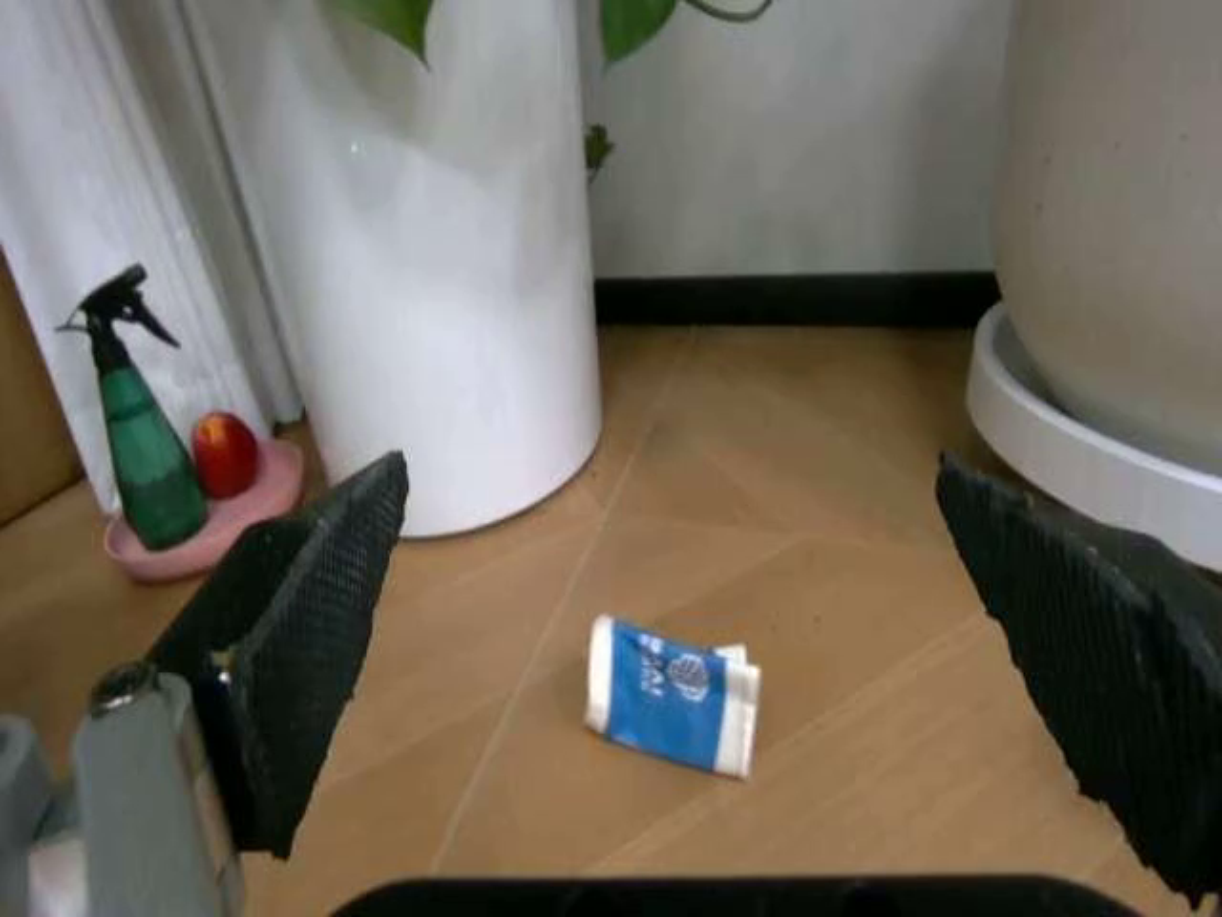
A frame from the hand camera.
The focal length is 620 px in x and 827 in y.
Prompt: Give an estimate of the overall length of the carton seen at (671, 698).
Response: 5 in.

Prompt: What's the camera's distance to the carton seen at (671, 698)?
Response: 16 in.

